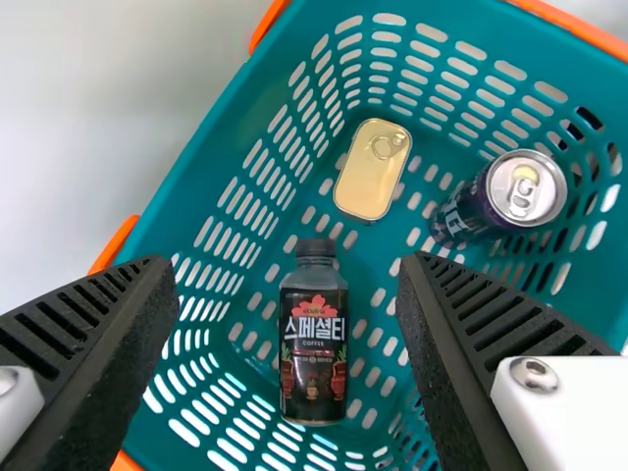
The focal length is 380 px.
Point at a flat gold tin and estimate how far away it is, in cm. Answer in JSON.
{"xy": [373, 169], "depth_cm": 37.6}
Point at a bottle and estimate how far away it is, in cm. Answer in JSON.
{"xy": [313, 344], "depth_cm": 33.1}
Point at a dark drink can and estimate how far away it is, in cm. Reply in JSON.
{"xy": [501, 198], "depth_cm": 26.3}
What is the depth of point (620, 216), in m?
0.235
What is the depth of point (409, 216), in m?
0.415
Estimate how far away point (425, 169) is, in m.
0.422
